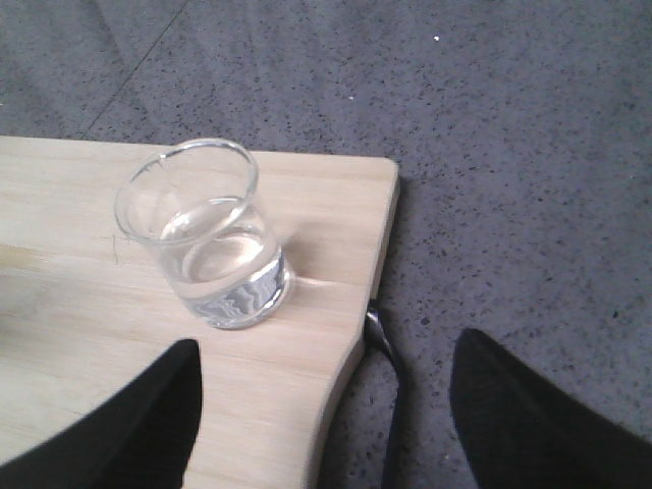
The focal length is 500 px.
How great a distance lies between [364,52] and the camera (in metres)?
0.351

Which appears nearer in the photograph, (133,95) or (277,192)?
(277,192)

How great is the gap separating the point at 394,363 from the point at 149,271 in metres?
0.114

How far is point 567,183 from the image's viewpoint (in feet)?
0.803

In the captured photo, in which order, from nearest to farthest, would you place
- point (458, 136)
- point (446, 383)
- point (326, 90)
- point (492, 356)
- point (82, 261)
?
point (492, 356) → point (446, 383) → point (82, 261) → point (458, 136) → point (326, 90)

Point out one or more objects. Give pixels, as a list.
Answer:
- beaker [209, 239]

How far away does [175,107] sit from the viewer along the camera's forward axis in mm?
341

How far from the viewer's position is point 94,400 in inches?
7.27

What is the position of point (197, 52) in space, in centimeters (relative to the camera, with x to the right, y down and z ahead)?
(-10.2, -14.0, 38.8)

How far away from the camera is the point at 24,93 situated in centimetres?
38.5

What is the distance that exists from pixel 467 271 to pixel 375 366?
6.0 centimetres

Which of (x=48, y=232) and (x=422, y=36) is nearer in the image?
(x=48, y=232)

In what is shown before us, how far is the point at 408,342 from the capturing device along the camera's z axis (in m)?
0.201

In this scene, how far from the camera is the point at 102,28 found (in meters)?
0.441

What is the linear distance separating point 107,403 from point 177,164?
4.40 inches

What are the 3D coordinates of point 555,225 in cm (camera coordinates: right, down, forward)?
(10.3, -0.4, 22.9)

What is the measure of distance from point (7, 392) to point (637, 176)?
289 millimetres

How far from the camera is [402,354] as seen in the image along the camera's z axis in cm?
19.8
